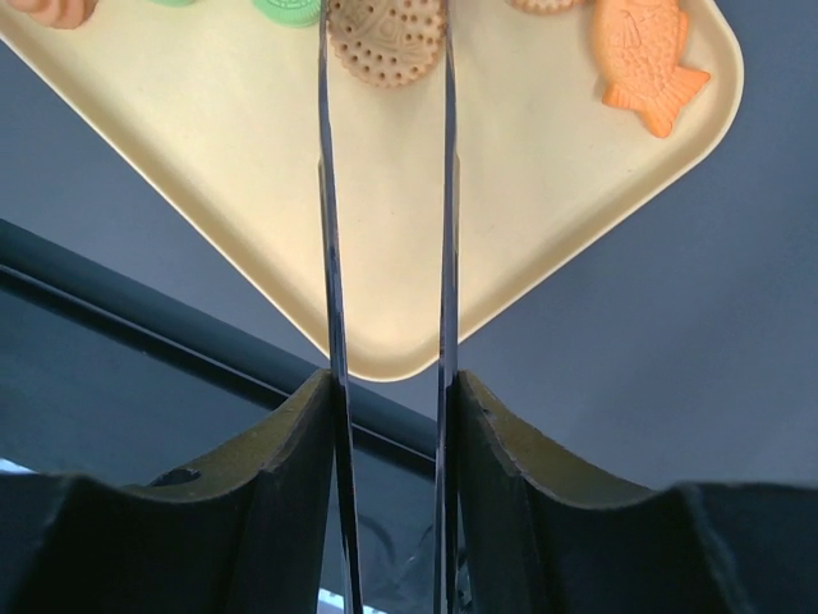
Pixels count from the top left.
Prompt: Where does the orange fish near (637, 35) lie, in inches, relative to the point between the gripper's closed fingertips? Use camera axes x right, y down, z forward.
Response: (3.5, -4.9, 1.5)

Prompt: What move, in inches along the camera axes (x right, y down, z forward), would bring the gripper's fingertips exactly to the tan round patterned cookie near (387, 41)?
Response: (-0.2, -5.1, 2.1)

